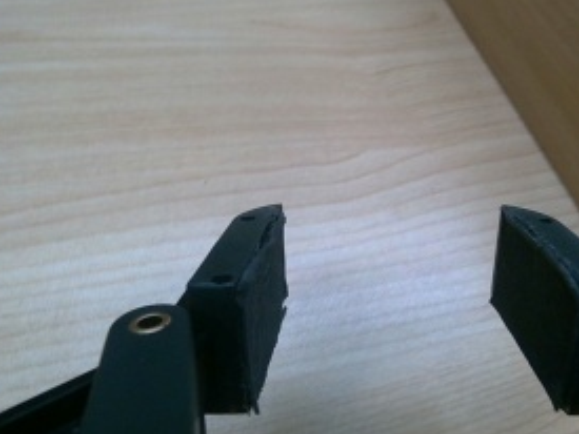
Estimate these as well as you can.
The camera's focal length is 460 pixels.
Estimate the distance between the camera and the point at [20, 70]. In inches, please. No need to be exact. Say it as you would aloud.
=> Eight inches
Estimate the distance between the camera and the point at [148, 24]. In inches, please. No need to be exact. Say it as you would aloud.
=> Nine inches
Estimate the distance between the camera and the point at [274, 413]. In inches, please. No need to be exact. Say it as you would aloud.
=> Five inches
